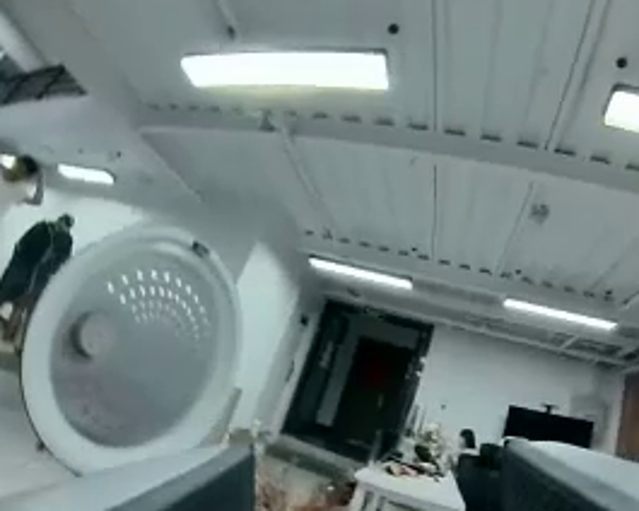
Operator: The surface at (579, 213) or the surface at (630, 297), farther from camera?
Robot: the surface at (630, 297)
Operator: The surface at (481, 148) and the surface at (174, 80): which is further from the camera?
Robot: the surface at (174, 80)
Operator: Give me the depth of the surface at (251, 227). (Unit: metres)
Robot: ~3.78 m
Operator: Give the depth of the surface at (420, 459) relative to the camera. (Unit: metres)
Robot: ~2.65 m
